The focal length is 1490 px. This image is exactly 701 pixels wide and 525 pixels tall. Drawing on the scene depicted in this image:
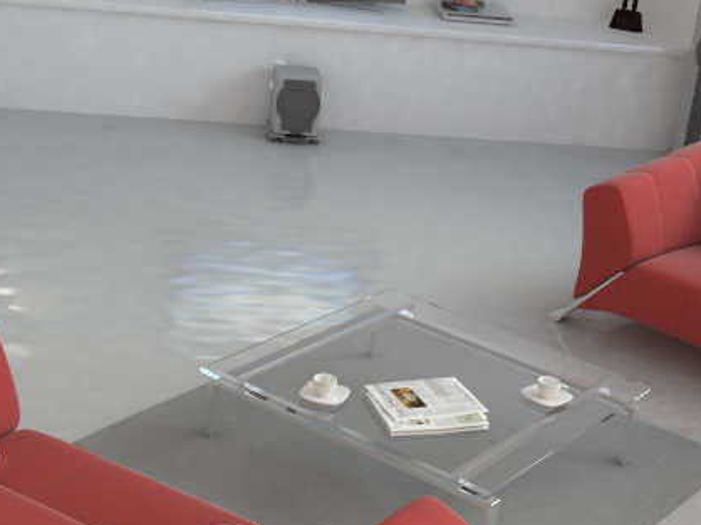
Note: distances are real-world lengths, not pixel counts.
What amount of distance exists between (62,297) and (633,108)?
4.24 meters

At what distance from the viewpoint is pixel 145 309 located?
6.16m

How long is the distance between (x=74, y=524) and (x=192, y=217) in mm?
4064

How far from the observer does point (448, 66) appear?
8828 mm

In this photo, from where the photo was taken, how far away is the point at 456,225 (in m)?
7.52

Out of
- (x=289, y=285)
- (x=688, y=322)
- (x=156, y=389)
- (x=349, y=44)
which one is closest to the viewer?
(x=156, y=389)

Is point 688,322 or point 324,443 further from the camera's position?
point 688,322

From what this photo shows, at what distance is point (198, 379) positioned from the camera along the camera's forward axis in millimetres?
5606

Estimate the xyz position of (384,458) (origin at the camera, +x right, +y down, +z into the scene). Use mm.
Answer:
(109, 623, 4696)

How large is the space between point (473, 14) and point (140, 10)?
6.50 ft

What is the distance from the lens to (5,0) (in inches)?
327

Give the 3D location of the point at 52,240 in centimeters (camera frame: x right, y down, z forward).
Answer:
(-134, -9, 677)

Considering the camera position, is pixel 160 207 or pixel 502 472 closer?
pixel 502 472

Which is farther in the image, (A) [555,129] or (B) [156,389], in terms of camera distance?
(A) [555,129]

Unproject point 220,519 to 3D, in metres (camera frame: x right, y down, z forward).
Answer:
(-0.35, 0.68, 3.95)

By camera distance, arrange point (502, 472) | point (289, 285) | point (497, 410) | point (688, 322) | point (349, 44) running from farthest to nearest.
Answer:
point (349, 44)
point (289, 285)
point (688, 322)
point (497, 410)
point (502, 472)

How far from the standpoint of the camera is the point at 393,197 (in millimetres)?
7833

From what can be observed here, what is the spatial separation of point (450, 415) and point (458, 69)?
14.3 ft

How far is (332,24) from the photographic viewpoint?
338 inches

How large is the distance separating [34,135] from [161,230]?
151 centimetres

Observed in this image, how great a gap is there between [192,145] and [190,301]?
7.15 ft

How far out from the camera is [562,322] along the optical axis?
6479mm

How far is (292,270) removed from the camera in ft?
22.1
